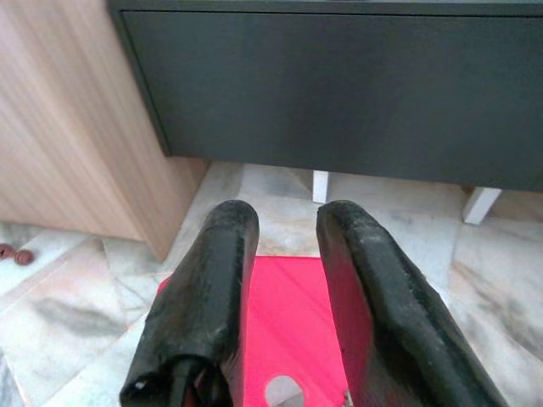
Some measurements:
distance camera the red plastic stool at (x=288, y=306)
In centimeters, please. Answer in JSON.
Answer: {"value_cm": 31.8}
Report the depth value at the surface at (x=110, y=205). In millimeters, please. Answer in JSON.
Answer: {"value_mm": 700}
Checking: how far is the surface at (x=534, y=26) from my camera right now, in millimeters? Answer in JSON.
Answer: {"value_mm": 451}
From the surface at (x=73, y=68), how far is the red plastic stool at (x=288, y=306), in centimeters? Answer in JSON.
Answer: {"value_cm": 47.4}
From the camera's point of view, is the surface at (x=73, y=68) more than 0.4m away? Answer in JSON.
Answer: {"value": true}
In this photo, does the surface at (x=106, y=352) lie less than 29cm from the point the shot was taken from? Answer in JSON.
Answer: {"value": false}
